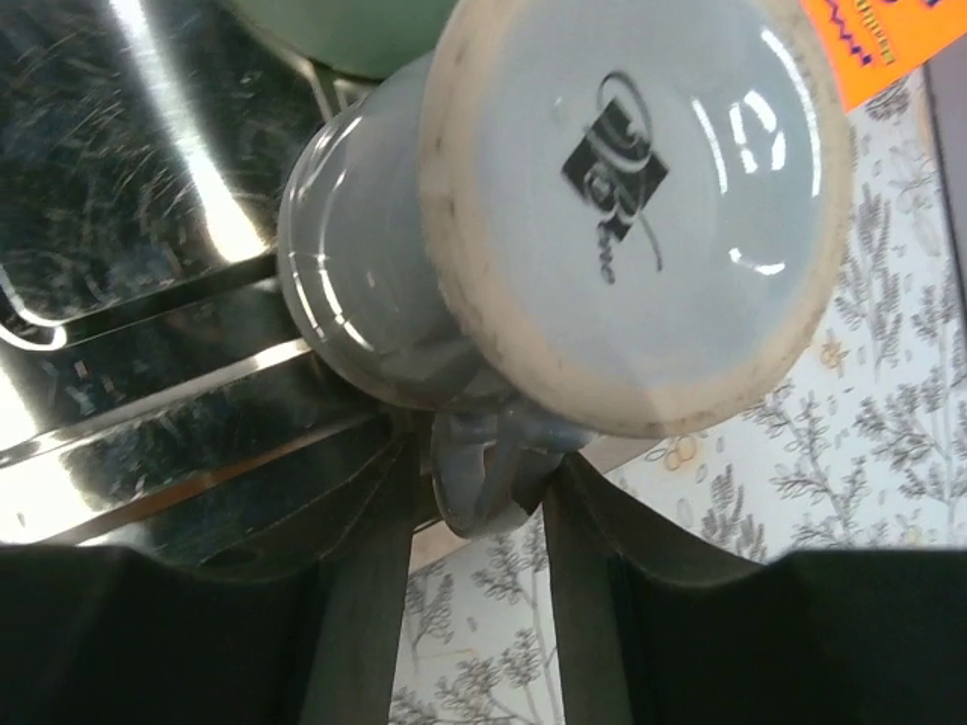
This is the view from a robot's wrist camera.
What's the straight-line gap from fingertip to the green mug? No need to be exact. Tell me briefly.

The green mug lies roughly 10 cm from the fingertips.

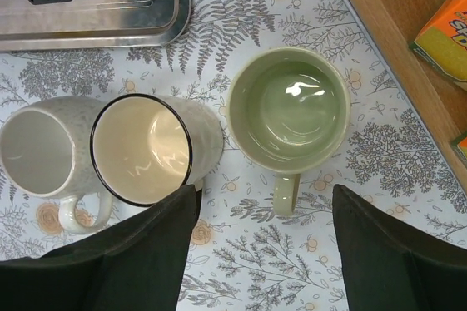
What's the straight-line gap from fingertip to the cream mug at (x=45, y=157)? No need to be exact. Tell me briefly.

The cream mug at (x=45, y=157) lies roughly 25 cm from the fingertips.

